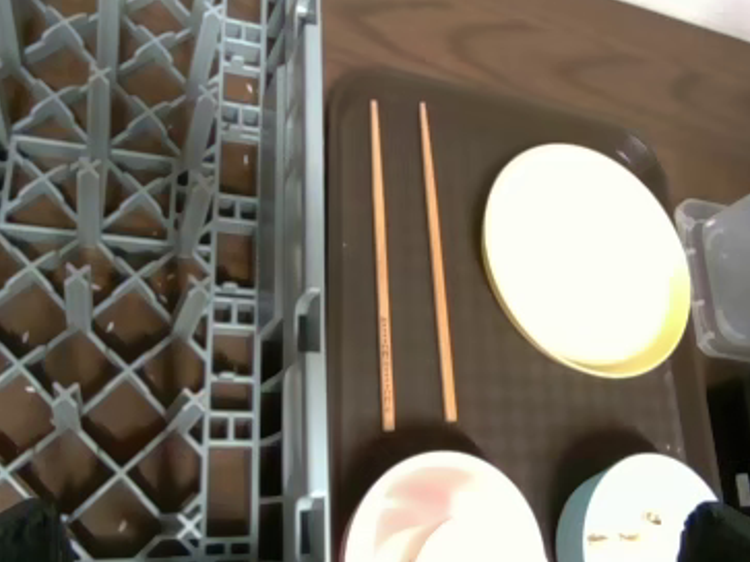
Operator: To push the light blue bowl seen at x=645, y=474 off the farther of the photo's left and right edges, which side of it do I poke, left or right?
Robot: right
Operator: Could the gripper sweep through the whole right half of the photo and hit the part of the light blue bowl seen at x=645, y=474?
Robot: yes
